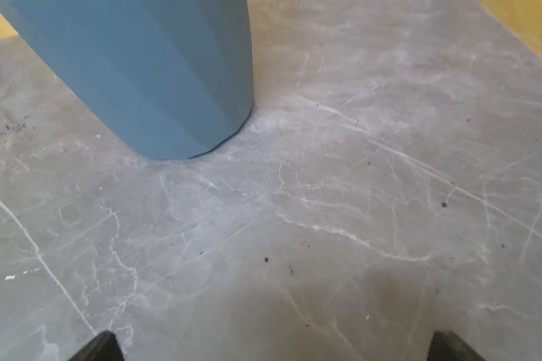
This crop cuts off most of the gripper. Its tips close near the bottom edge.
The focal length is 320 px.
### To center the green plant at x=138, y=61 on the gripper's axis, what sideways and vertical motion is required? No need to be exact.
Left by 3in, up by 2in.

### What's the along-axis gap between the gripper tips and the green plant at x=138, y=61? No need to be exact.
4in.

